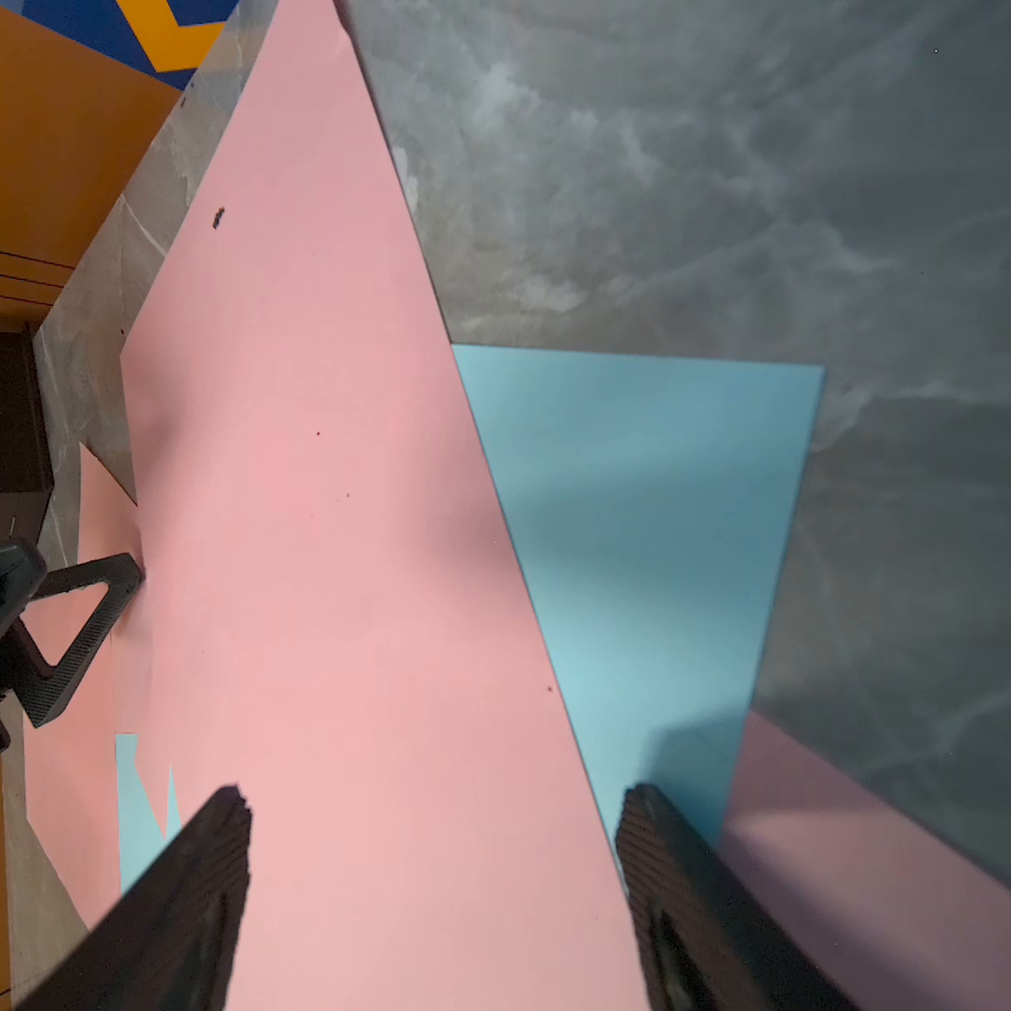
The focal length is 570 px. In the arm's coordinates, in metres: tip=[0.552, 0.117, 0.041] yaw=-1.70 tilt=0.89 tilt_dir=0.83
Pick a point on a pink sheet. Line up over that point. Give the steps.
Pink sheet: pixel (355, 689)
Going straight down, the gripper lands at: (536, 764)
Gap right in the image ≈ -0.059 m
Gap up in the image ≈ -0.001 m
Image right, in the arm's axes = (cos(yaw), sin(yaw)) = (cos(-1.70), sin(-1.70)) = (-0.129, -0.992)
Image up, in the arm's axes = (-sin(yaw), cos(yaw)) = (0.992, -0.129)
Move = gap right × image right + gap up × image up = -0.059 × (-0.129, -0.992) + (-0.001) × (0.992, -0.129) = (0.007, 0.059) m
Target = tip + move = (0.552, 0.117) + (0.007, 0.059) = (0.559, 0.176) m
Length of the move = √(0.007² + 0.059²) = 0.059 m
Lined up before the move (within 0.02 m)? 0.059 ≥ 0.02, so no
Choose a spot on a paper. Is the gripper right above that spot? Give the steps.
Paper: pixel (647, 457)
Going straight down, the gripper lands at: (536, 764)
Gap right in the image ≈ 0.024 m
Gap up in the image ≈ 0.057 m
Image right, in the arm's axes = (cos(yaw), sin(yaw)) = (cos(-1.70), sin(-1.70)) = (-0.129, -0.992)
Image up, in the arm's axes = (-sin(yaw), cos(yaw)) = (0.992, -0.129)
Move = gap right × image right + gap up × image up = 0.024 × (-0.129, -0.992) + 0.057 × (0.992, -0.129) = (0.053, -0.031) m
Target = tip + move = (0.552, 0.117) + (0.053, -0.031) = (0.605, 0.086) m
Length of the move = √(0.053² + (-0.031)²) = 0.061 m
Lined up (within 0.02 m)? 0.061 ≥ 0.02, so no
